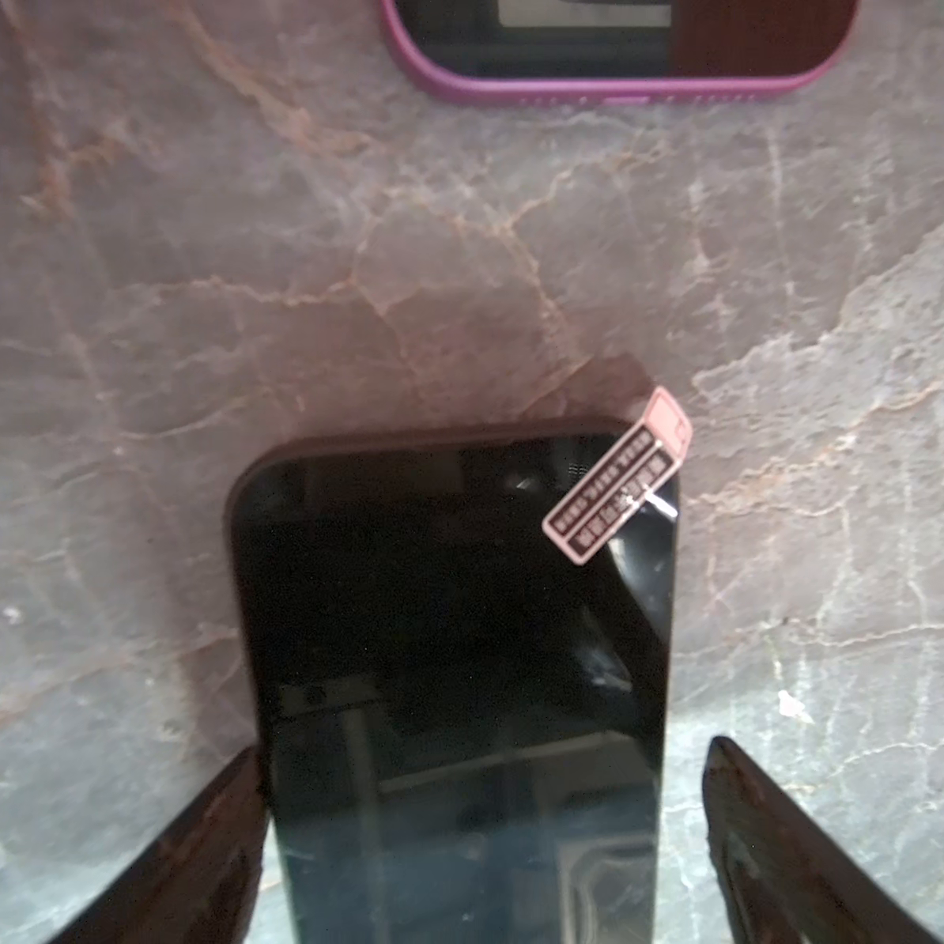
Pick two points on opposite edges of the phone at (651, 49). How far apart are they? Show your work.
Real size ≈ 6.7 cm
Edge pixels: (390, 49), (840, 49)
Size in the image = 840 − 390 = 450 px
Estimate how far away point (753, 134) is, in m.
0.088
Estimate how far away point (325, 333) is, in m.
0.082
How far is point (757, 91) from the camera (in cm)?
8.2
